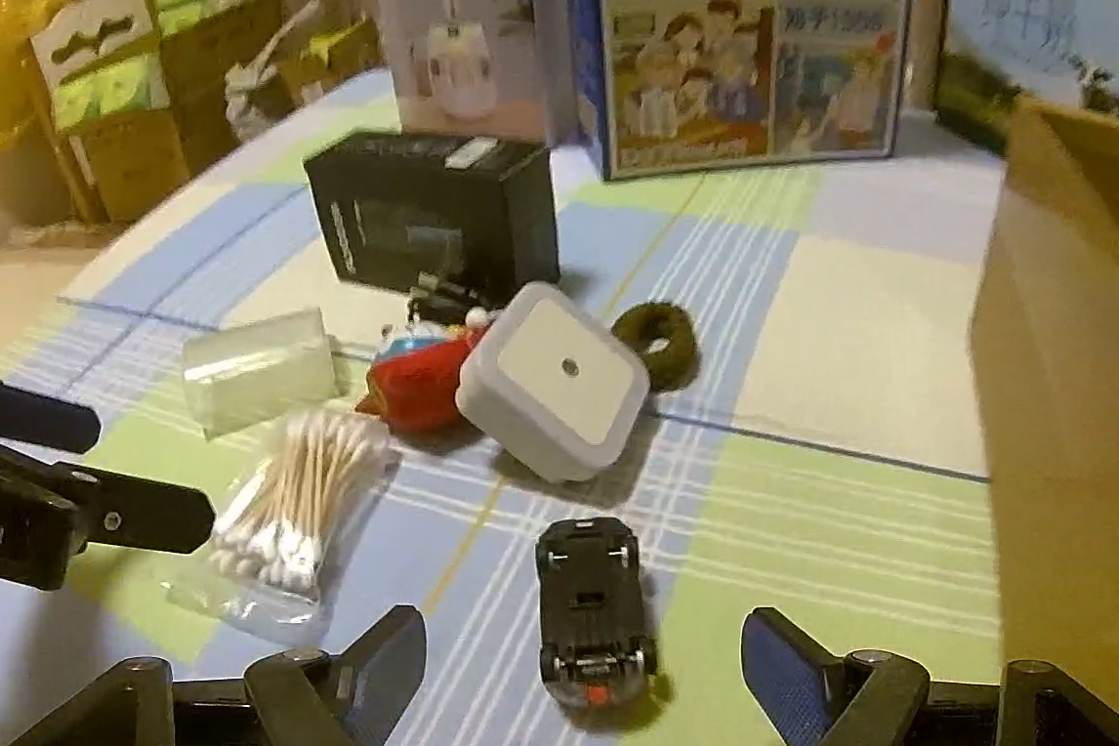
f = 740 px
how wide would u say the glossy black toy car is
1.2 inches
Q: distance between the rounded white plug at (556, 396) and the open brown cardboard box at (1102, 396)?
7.0 inches
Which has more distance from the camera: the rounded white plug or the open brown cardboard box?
The rounded white plug
